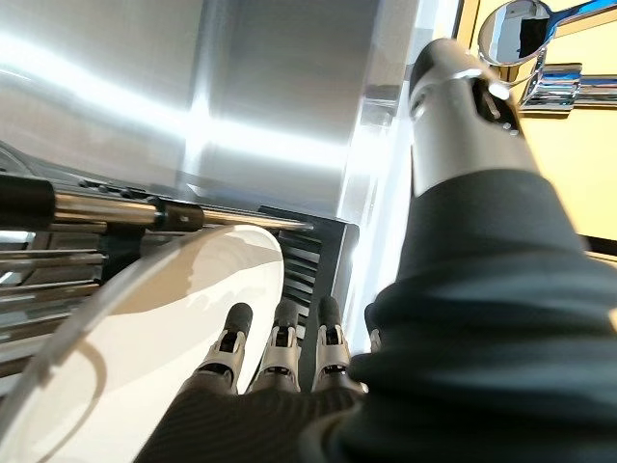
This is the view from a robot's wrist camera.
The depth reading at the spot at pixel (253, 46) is 313 mm.
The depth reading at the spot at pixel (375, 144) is 267 mm.
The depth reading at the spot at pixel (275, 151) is 296 mm.
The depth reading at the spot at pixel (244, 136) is 314 mm.
